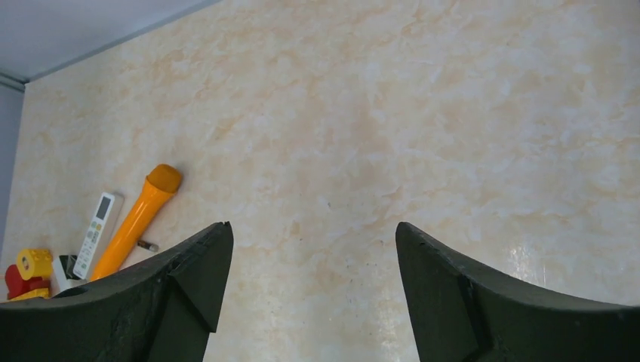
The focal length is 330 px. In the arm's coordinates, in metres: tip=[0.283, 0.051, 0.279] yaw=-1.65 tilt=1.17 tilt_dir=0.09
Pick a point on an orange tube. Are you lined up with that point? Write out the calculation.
Orange tube: pixel (163, 180)
Spot straight below the gripper: (399, 256)
Offset right in the image ≈ -0.338 m
Offset up in the image ≈ 0.117 m
Image right, in the arm's axes = (cos(yaw), sin(yaw)) = (cos(-1.65), sin(-1.65)) = (-0.079, -0.997)
Image up, in the arm's axes = (-sin(yaw), cos(yaw)) = (0.997, -0.079)
Move = offset right × image right + offset up × image up = -0.338 × (-0.079, -0.997) + 0.117 × (0.997, -0.079) = (0.143, 0.328) m
Target = tip + move = (0.283, 0.051) + (0.143, 0.328) = (0.426, 0.379) m
Distance to move = √(0.143² + 0.328²) = 0.358 m
Lined up (within 0.02 m)? 0.358 ≥ 0.02, so no
